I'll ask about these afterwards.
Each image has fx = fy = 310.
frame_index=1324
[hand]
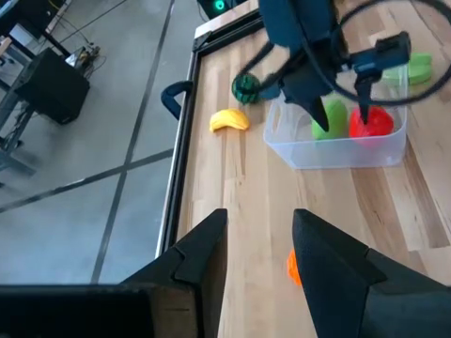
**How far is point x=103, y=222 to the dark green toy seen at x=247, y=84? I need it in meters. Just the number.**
1.85

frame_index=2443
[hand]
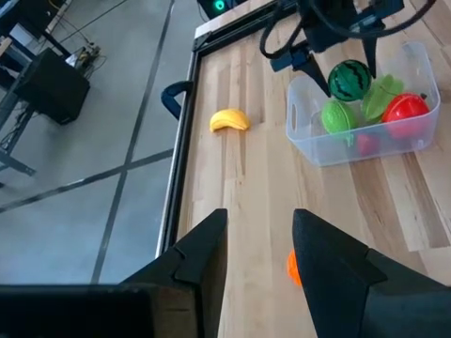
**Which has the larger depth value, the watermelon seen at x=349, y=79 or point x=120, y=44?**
point x=120, y=44

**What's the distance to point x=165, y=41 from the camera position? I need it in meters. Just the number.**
3.22

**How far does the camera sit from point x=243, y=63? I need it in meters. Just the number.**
0.75

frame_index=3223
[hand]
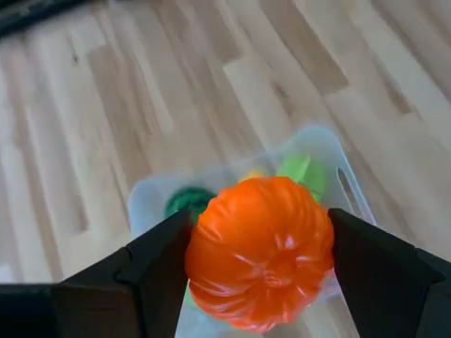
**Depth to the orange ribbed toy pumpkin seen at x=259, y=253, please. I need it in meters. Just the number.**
0.09

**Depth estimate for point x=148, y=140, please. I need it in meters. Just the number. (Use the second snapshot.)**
2.39

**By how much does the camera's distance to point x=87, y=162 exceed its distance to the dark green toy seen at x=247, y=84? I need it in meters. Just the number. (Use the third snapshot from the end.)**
2.09

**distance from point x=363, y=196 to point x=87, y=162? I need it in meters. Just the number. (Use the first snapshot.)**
2.68

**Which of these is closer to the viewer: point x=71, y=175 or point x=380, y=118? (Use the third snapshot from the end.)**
point x=380, y=118

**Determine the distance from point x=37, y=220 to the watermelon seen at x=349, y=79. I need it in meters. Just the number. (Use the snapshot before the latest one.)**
2.86

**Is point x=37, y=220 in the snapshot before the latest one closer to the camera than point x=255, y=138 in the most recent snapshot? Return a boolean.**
False

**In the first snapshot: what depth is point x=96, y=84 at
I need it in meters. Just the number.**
3.55

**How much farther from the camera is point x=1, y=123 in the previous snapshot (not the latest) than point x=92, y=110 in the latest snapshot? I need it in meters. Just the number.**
2.58

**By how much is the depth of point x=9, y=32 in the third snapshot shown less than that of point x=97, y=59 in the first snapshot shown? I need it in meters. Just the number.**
3.50

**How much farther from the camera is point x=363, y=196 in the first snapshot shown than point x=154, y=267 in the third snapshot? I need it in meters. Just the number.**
0.35

